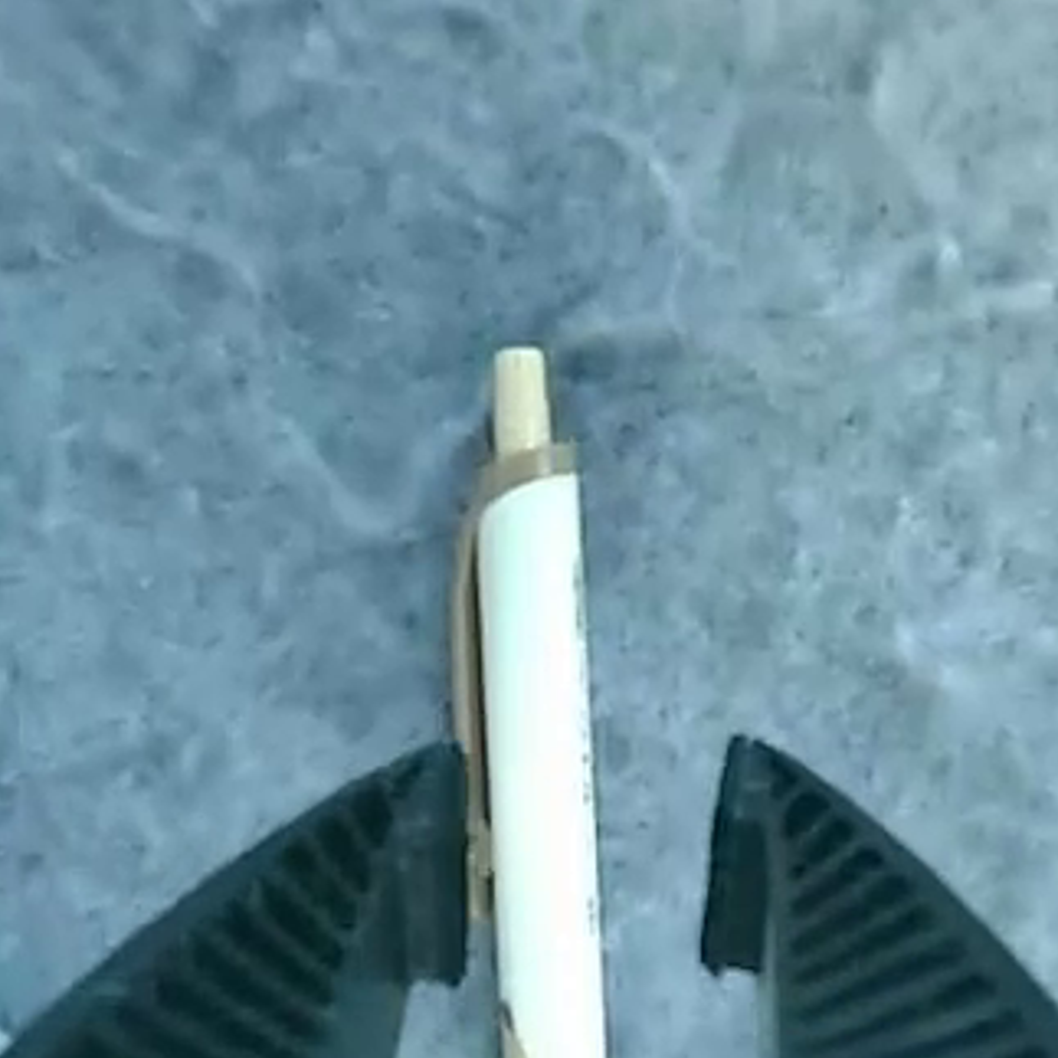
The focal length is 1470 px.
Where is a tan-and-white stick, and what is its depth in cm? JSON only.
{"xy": [532, 627], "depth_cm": 15.0}
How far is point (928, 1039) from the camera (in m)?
0.093
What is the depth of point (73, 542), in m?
0.160
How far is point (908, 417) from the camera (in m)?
0.160
